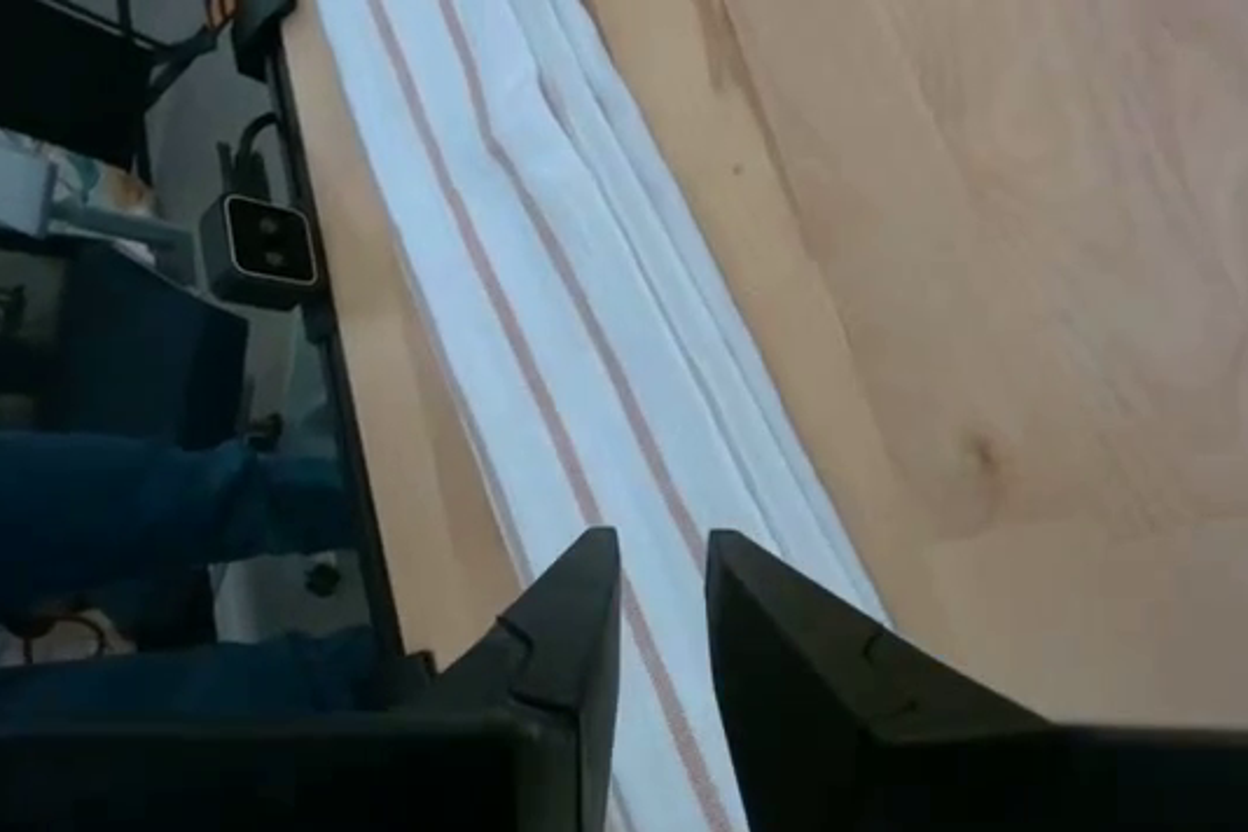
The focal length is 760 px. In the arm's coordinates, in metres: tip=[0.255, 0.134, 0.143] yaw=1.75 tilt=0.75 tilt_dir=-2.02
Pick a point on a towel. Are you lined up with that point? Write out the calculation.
Towel: at (548, 351)
Where the gripper would land if it went straight down: (924, 508)
Error right in the picture ≈ -0.142 m
Error up in the picture ≈ 0.058 m
Picture right, in the arm's axes = (cos(yaw), sin(yaw)) = (cos(1.75), sin(1.75)) = (-0.178, 0.984)
Picture up, in the arm's axes = (-sin(yaw), cos(yaw)) = (-0.984, -0.178)
Move = error right × picture right + error up × picture up = -0.142 × (-0.178, 0.984) + 0.058 × (-0.984, -0.178) = (-0.032, -0.150) m
Goal = tip + move = (0.255, 0.134) + (-0.032, -0.150) = (0.223, -0.016) m
Length of the move = √((-0.032)² + (-0.150)²) = 0.153 m
Lined up (within 0.02 m)? 0.153 ≥ 0.02, so no
